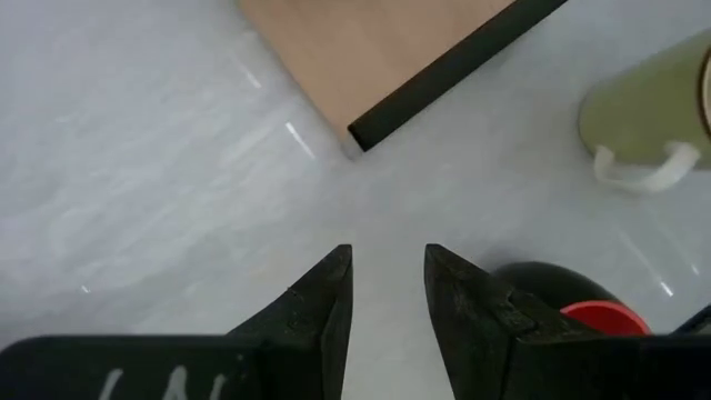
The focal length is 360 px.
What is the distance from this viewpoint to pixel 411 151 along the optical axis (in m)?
0.315

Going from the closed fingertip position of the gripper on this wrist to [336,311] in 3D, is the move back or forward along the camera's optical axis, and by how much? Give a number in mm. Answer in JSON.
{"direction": "back", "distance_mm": 38}

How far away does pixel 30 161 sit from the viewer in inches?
11.52

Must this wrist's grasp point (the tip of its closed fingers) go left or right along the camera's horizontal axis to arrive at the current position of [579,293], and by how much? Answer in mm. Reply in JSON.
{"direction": "right", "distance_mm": 135}

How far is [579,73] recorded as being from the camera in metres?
0.321

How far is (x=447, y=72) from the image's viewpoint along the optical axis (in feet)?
0.426

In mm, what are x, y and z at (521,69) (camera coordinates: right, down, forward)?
(145, -119, 316)

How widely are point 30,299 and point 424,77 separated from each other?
371 mm

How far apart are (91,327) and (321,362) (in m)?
0.344

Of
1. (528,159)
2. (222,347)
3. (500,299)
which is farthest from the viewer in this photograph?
(528,159)

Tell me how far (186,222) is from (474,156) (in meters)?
0.258

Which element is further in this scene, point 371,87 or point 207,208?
point 207,208

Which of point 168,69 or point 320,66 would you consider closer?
point 320,66

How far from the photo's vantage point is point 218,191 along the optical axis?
30.6 cm

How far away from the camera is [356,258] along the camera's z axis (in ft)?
1.051

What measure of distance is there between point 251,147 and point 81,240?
0.164 meters

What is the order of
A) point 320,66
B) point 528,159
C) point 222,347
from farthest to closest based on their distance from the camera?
point 528,159 > point 320,66 > point 222,347

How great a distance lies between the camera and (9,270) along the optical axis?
29.9cm

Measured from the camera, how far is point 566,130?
32.4 centimetres

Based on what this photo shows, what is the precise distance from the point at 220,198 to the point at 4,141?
17.7 cm

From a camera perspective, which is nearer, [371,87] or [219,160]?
[371,87]

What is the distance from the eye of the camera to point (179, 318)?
31.3 centimetres

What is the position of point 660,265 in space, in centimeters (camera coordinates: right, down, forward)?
(29.2, 5.9, 34.3)

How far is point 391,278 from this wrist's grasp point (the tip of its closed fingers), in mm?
221

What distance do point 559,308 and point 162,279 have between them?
30.8 centimetres

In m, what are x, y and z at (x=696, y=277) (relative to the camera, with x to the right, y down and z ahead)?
(0.329, 0.072, 0.347)

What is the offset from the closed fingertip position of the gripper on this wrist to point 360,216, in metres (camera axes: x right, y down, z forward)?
(-0.008, -0.008, 0.208)
